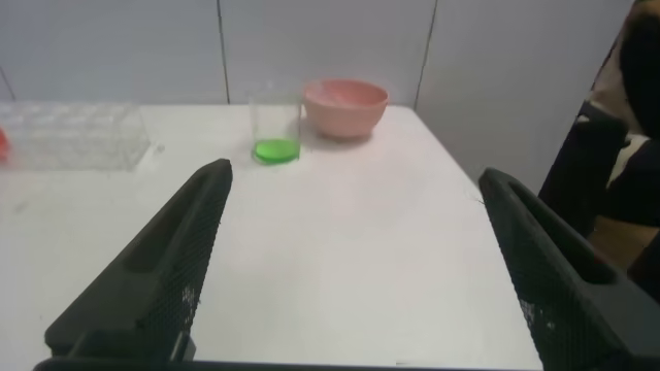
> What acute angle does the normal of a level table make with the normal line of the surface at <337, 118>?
70 degrees
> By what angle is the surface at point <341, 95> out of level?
61 degrees
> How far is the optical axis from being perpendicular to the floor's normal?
34 degrees
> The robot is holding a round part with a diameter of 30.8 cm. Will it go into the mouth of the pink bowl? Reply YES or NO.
NO
